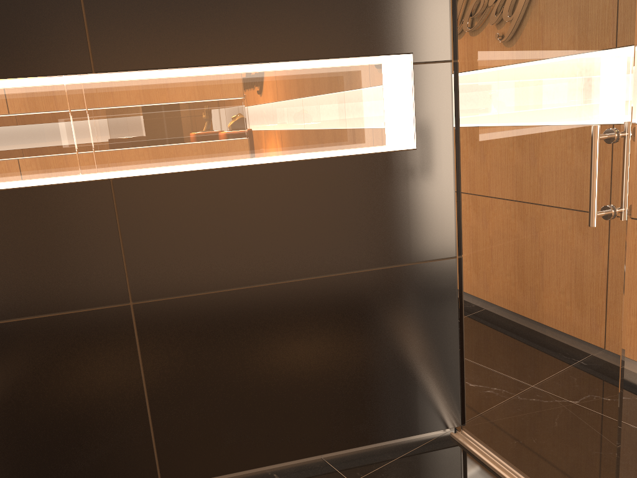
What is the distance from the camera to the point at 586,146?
1816 millimetres

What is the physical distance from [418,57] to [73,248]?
163 centimetres

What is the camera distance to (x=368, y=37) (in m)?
2.28

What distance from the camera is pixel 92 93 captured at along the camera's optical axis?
2.10 meters

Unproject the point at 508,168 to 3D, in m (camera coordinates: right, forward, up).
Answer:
(0.75, 2.16, 0.28)

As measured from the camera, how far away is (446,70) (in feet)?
7.83

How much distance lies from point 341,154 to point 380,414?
49.6 inches

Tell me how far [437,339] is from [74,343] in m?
1.62

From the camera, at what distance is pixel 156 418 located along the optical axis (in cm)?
241

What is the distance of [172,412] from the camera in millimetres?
2421

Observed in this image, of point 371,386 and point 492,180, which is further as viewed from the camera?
point 371,386

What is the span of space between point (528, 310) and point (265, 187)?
1175 mm

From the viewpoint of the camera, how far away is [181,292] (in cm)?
232

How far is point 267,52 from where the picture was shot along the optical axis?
221 cm

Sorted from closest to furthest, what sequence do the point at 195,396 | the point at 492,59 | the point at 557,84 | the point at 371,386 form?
the point at 557,84
the point at 492,59
the point at 195,396
the point at 371,386

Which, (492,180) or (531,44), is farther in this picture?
(492,180)

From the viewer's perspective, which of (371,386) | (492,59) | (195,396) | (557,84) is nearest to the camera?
(557,84)

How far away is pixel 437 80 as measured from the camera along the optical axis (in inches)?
93.9

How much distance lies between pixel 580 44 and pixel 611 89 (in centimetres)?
19

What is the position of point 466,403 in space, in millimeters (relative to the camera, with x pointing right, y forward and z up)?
(720, 2688, -802)

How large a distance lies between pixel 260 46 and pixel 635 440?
8.18 feet

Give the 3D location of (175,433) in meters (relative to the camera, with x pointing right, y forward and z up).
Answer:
(-0.63, 2.44, -0.86)
